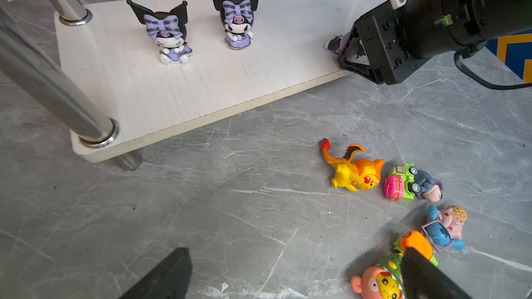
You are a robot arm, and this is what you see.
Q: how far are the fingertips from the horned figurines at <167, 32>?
24 cm
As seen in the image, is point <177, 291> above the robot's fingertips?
no
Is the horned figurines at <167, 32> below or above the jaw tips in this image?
above
